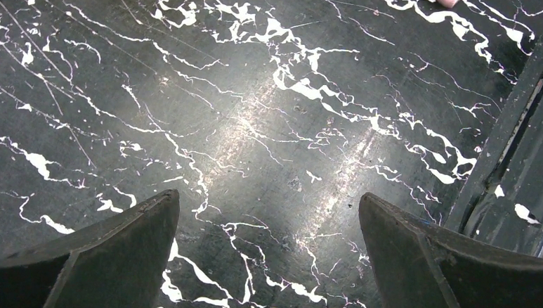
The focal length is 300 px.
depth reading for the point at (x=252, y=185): 28 cm
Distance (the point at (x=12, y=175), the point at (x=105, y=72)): 12 cm
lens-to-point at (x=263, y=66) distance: 30 cm
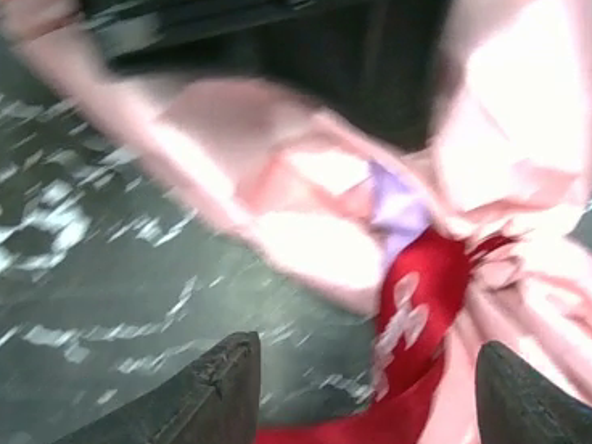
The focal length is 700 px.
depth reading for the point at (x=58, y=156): 28 cm
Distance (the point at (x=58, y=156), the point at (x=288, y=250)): 10 cm
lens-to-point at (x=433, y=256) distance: 21 cm
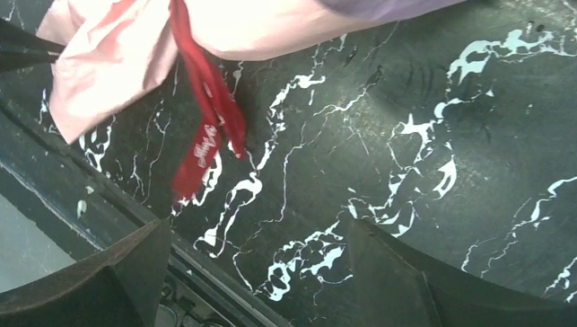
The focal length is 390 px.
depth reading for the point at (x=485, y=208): 26 cm
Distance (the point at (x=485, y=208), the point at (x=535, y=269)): 5 cm
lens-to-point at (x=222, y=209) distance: 35 cm
